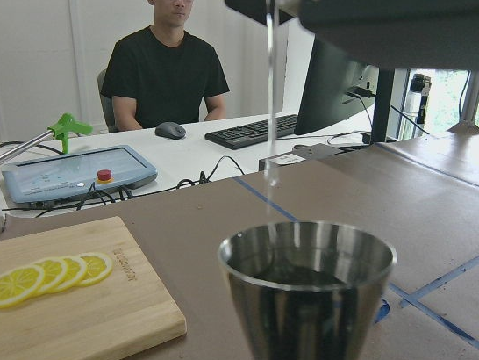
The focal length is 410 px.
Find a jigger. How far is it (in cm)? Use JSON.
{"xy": [308, 294], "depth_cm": 16.2}
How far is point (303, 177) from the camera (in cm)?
78.9
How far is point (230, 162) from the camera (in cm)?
112.1
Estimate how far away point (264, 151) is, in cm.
122.1
